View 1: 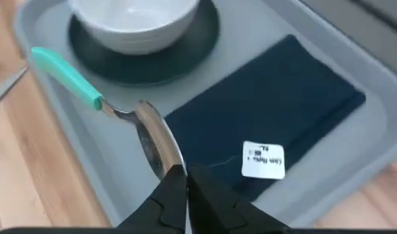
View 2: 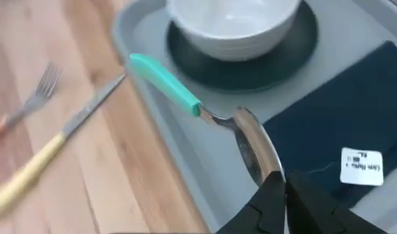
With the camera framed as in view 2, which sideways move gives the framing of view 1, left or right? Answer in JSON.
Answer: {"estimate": "right"}
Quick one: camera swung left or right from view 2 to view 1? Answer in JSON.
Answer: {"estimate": "right"}
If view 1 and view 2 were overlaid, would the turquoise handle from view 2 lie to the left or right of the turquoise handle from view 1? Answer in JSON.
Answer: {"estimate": "right"}
